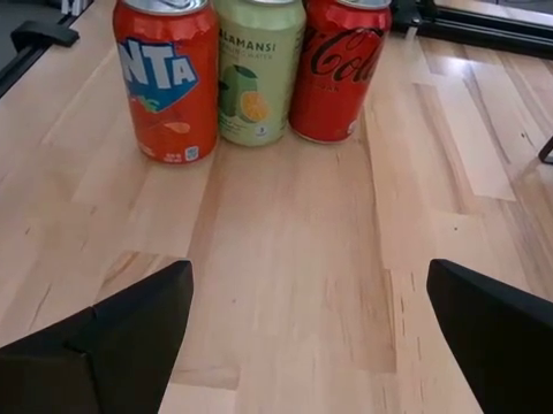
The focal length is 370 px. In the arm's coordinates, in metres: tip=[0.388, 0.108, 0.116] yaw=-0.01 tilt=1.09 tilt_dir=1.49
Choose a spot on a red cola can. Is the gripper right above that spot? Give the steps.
Red cola can: at (347, 28)
Spot straight below the gripper: (267, 396)
Gap right in the picture ~ 0.039 m
Gap up in the picture ~ 0.211 m
Picture right, in the arm's axes = (cos(yaw), sin(yaw)) = (cos(-0.01), sin(-0.01)) = (1.000, -0.010)
Picture up, in the arm's axes = (-sin(yaw), cos(yaw)) = (0.010, 1.000)
Move = gap right * picture right + gap up * picture up = 0.039 * (1.000, -0.010) + 0.211 * (0.010, 1.000) = (0.041, 0.211) m
Goal = tip + move = (0.388, 0.108) + (0.041, 0.211) = (0.429, 0.319) m
Distance to move = sqrt(0.041**2 + 0.211**2) = 0.215 m
Lined up (within 0.02 m)? 0.215 >= 0.02, so no
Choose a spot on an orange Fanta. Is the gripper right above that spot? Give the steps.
Orange Fanta: at (165, 29)
Spot straight below the gripper: (267, 396)
Gap right in the picture ~ -0.078 m
Gap up in the picture ~ 0.166 m
Picture right, in the arm's axes = (cos(yaw), sin(yaw)) = (cos(-0.01), sin(-0.01)) = (1.000, -0.010)
Picture up, in the arm's axes = (-sin(yaw), cos(yaw)) = (0.010, 1.000)
Move = gap right * picture right + gap up * picture up = -0.078 * (1.000, -0.010) + 0.166 * (0.010, 1.000) = (-0.076, 0.167) m
Goal = tip + move = (0.388, 0.108) + (-0.076, 0.167) = (0.312, 0.275) m
Distance to move = sqrt((-0.076)**2 + 0.167**2) = 0.183 m
Lined up (within 0.02 m)? 0.183 >= 0.02, so no
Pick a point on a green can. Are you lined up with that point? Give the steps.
Green can: at (263, 23)
Spot straight below the gripper: (267, 396)
Gap right in the picture ~ -0.020 m
Gap up in the picture ~ 0.197 m
Picture right, in the arm's axes = (cos(yaw), sin(yaw)) = (cos(-0.01), sin(-0.01)) = (1.000, -0.010)
Picture up, in the arm's axes = (-sin(yaw), cos(yaw)) = (0.010, 1.000)
Move = gap right * picture right + gap up * picture up = -0.020 * (1.000, -0.010) + 0.197 * (0.010, 1.000) = (-0.018, 0.197) m
Goal = tip + move = (0.388, 0.108) + (-0.018, 0.197) = (0.370, 0.305) m
Distance to move = sqrt((-0.018)**2 + 0.197**2) = 0.198 m
Lined up (within 0.02 m)? 0.198 >= 0.02, so no
